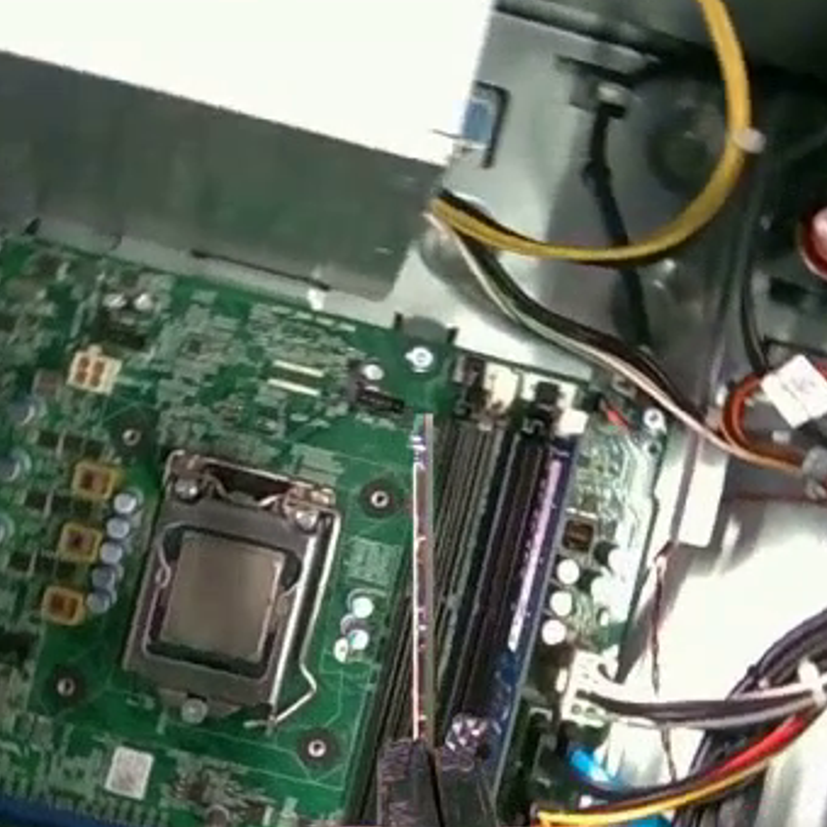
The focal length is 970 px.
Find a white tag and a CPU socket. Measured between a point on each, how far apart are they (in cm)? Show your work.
White tag: pixel (799, 390), depth ≈ 22.0 cm
CPU socket: pixel (242, 548), depth ≈ 27.8 cm
Offset in the image plane ≈ 14.3 cm
Depth offset = 27.8 − 22.0 = 5.8 cm
Distance = √(offset in the image plane² + depth offset²) = √(14.3² + 5.8²) = 15.4 cm
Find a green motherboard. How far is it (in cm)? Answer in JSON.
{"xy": [96, 640], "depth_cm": 28.1}
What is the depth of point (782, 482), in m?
0.306
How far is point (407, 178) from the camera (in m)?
0.158
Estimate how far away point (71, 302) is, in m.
0.285
